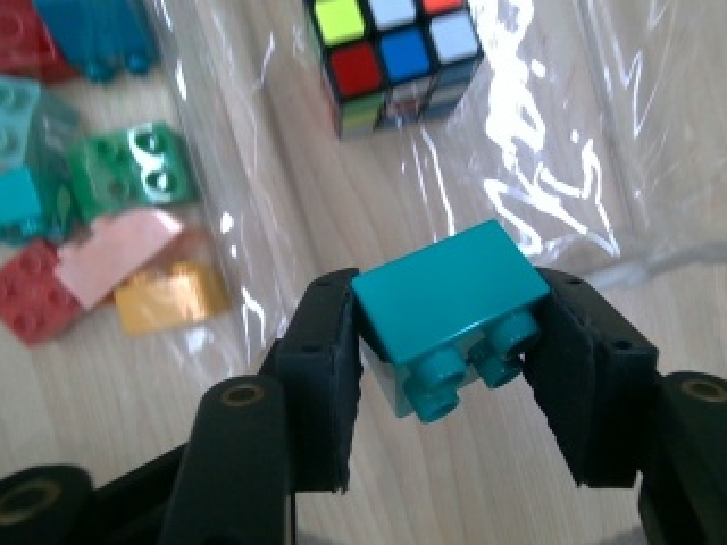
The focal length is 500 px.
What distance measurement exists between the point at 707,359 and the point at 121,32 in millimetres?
308

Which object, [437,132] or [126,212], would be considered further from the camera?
[437,132]

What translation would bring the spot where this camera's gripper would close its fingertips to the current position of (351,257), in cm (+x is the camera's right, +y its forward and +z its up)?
(-2.3, 11.9, 1.3)

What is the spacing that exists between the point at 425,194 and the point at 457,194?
15 millimetres

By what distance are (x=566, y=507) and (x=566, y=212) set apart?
14.7cm

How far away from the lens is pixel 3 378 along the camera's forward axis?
0.737ft

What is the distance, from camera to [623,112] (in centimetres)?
23.4

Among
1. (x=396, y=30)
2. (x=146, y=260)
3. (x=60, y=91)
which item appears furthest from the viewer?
(x=60, y=91)

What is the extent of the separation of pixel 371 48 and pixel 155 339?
154 mm

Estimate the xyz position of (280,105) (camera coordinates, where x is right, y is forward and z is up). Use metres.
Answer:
(-0.037, 0.226, 0.075)

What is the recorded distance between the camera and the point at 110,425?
0.23 metres

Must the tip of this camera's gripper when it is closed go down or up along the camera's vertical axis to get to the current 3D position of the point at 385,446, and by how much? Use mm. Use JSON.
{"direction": "down", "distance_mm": 75}

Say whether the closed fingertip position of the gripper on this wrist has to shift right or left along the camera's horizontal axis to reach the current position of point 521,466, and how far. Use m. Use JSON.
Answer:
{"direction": "right", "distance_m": 0.059}

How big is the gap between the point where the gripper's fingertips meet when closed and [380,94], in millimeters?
94

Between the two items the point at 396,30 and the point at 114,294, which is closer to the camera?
the point at 396,30

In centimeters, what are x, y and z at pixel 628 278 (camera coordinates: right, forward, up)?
(12.9, 23.1, -0.3)

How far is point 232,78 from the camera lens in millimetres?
225

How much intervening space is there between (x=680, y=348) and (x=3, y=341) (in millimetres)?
316

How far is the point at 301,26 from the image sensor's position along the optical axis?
0.740ft

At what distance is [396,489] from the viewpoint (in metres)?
0.23

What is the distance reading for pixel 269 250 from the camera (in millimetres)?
228

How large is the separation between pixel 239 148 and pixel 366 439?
145 millimetres

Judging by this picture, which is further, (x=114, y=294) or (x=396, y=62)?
(x=114, y=294)

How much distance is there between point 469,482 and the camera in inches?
9.27

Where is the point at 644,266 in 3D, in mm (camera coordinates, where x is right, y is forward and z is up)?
(139, 234, 3)

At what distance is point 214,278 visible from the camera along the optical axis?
0.21m

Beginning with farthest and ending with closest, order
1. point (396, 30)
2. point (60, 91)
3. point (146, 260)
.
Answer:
point (60, 91) → point (146, 260) → point (396, 30)
